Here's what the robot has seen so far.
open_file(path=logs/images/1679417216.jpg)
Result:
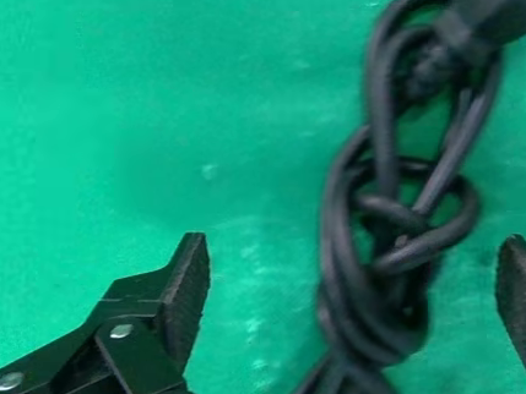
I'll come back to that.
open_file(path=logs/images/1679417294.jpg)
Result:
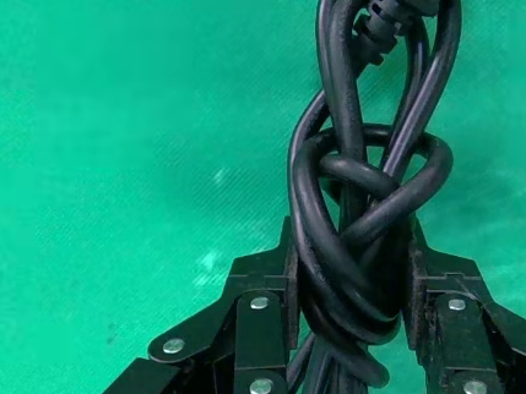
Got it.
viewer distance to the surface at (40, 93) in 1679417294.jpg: 0.20 meters
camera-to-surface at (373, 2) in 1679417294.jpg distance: 0.14 meters
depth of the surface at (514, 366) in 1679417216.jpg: 0.18 meters
